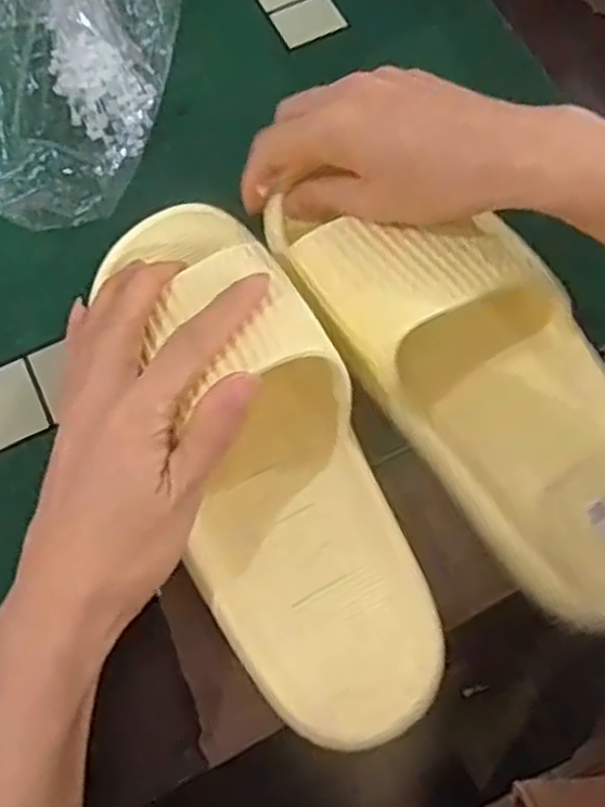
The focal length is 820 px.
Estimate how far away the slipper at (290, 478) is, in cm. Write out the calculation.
Opposite edges: (163, 209), (369, 750)
Actual size parallel to the image plane ≈ 24.9 cm
Apparent size = √((369 − 163)² + (750 − 209)²) = 579 px
Depth = focal length × actual size ÷ apparent size = 820 × 24.9 ÷ 579 = 35.3 cm
